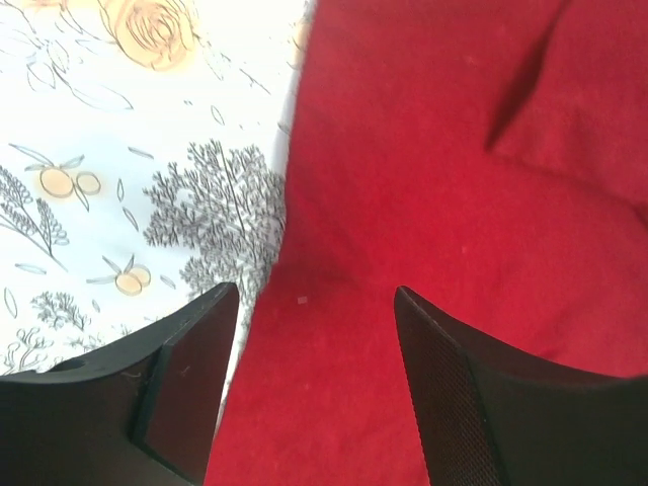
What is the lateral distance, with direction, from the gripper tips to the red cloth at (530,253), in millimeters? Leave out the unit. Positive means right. 105
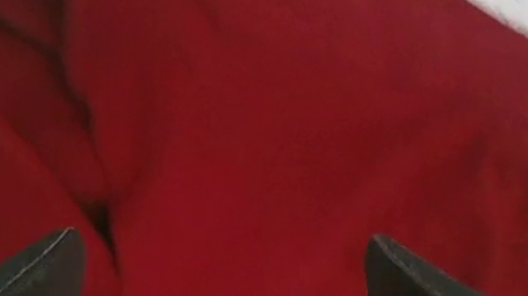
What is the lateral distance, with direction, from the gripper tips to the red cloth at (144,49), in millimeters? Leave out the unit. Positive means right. -33
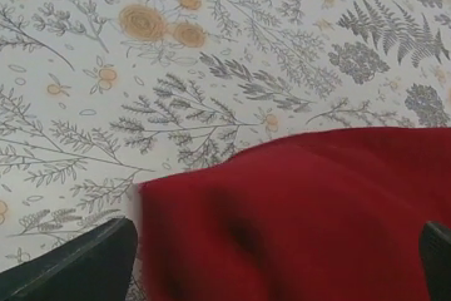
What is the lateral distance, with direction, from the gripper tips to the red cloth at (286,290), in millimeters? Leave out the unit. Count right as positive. 6
